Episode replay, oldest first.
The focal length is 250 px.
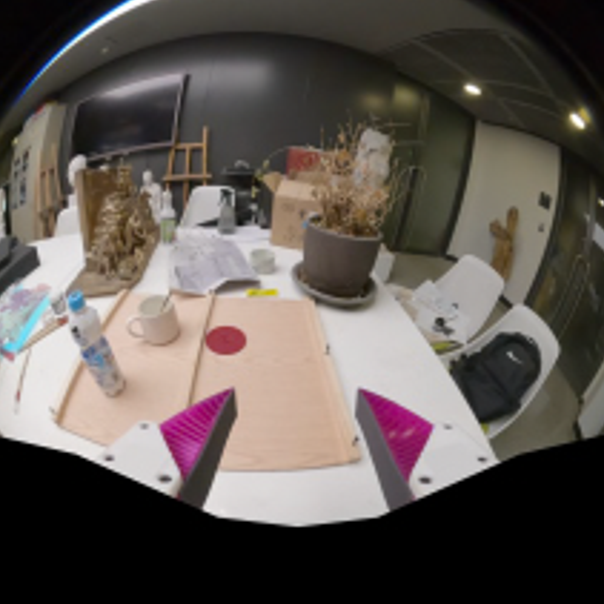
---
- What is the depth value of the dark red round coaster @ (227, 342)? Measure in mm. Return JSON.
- {"value_mm": 530}
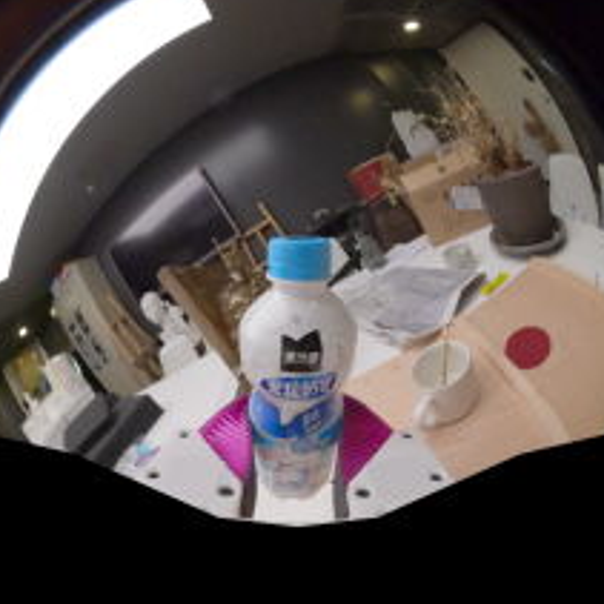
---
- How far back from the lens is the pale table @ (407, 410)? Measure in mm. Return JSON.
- {"value_mm": 331}
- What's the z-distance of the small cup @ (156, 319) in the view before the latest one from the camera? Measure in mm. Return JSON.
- {"value_mm": 449}
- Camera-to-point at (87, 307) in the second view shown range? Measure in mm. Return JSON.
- {"value_mm": 2141}
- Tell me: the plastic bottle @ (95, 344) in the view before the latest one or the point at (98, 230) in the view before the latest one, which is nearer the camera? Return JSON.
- {"value": "plastic bottle @ (95, 344) in the view before the latest one"}
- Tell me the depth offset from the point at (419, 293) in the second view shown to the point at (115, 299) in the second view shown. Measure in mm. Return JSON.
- {"value_mm": 1919}
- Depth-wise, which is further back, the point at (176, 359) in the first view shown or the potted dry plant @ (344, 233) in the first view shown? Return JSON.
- {"value": "potted dry plant @ (344, 233) in the first view shown"}
